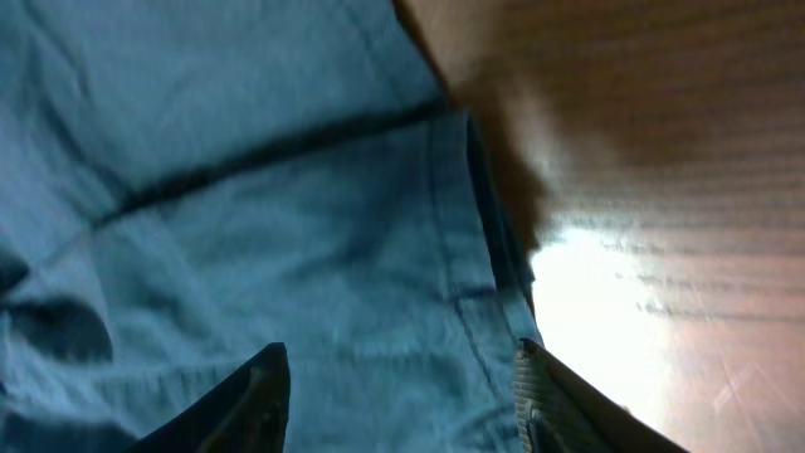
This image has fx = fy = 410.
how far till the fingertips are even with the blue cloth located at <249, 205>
2.3 in
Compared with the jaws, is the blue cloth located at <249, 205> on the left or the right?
left
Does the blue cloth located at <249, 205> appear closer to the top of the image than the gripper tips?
yes
